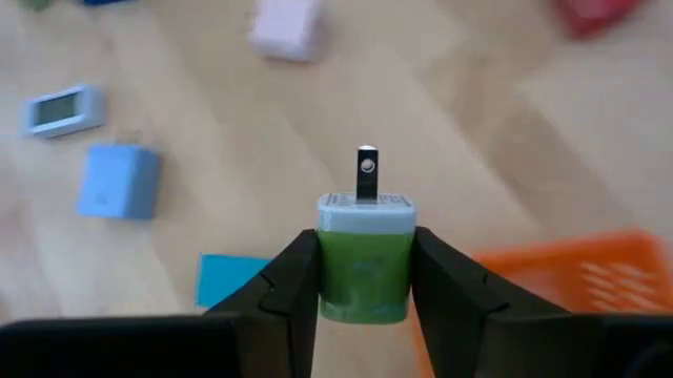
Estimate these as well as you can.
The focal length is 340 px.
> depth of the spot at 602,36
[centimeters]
22.2
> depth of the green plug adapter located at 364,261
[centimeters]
9.1
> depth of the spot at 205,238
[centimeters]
25.5
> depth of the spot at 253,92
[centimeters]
26.8
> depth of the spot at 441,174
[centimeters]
22.8
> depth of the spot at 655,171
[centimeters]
20.3
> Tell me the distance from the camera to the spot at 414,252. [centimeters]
9.4
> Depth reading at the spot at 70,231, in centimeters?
28.1
